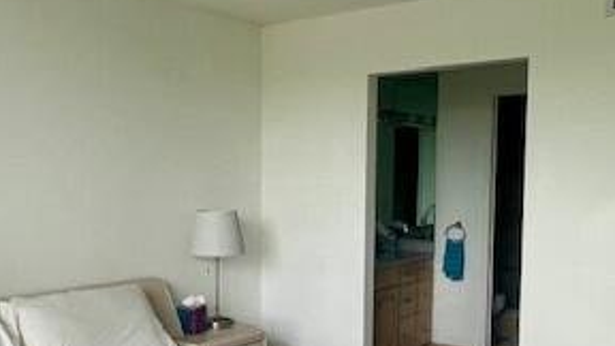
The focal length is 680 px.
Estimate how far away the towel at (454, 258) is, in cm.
549.2
